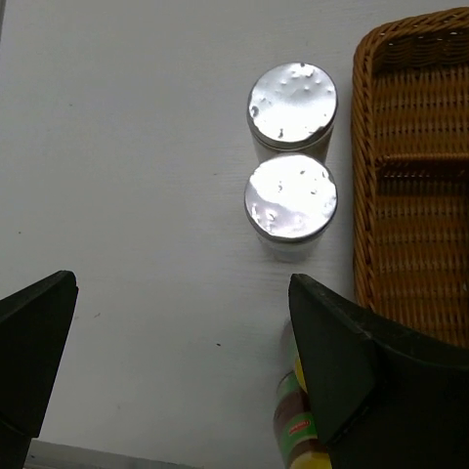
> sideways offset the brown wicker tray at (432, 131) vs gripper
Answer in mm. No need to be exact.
right: 229 millimetres
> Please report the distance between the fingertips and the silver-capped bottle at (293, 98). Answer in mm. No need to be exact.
about 162 millimetres
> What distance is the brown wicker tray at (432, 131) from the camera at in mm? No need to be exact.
about 360 millimetres
